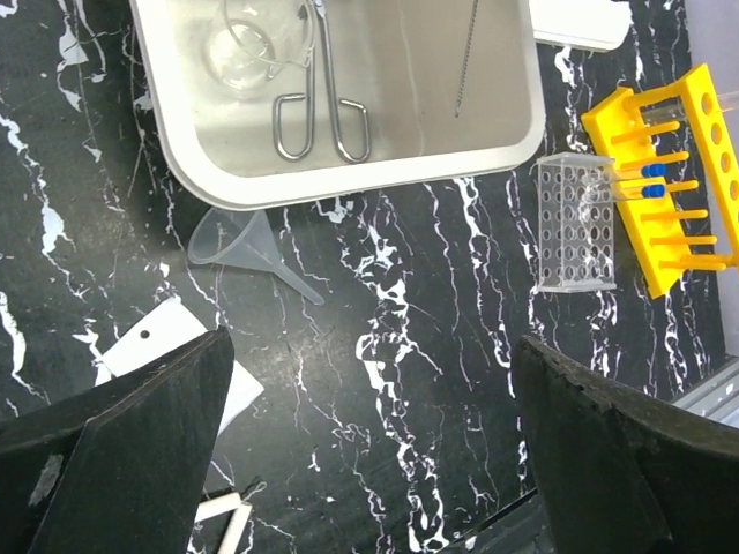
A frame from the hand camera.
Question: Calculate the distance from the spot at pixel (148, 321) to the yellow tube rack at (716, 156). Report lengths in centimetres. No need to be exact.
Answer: 53 cm.

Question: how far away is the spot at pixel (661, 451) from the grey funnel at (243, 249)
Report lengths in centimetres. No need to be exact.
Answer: 32 cm.

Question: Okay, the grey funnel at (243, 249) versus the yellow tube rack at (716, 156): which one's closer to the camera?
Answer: The grey funnel.

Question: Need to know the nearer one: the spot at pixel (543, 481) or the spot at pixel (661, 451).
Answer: The spot at pixel (661, 451).

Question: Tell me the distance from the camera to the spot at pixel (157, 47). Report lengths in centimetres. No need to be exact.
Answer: 20 cm.

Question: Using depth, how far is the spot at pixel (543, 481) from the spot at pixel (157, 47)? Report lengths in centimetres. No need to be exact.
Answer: 20 cm.

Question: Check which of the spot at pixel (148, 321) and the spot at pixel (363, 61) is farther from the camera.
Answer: The spot at pixel (363, 61).

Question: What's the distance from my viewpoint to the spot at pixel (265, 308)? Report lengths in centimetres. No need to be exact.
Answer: 37 cm.

